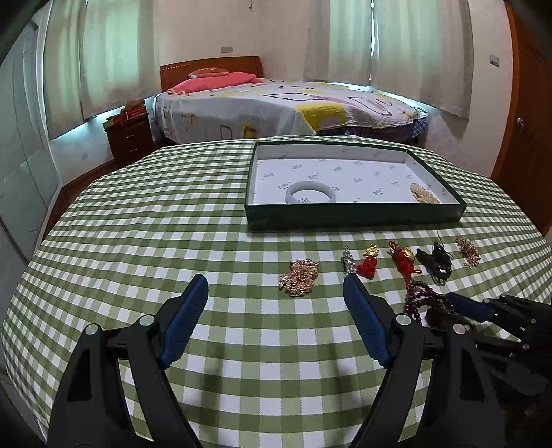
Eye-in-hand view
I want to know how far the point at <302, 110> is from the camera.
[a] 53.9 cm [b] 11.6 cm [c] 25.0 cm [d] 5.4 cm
[a]
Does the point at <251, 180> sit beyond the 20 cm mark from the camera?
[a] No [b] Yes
[b]
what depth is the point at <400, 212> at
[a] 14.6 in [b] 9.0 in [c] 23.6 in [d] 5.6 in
[b]
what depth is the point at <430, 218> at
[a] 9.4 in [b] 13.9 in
[a]
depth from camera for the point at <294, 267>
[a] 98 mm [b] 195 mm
[b]
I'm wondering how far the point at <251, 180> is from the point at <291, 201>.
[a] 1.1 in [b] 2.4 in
[b]
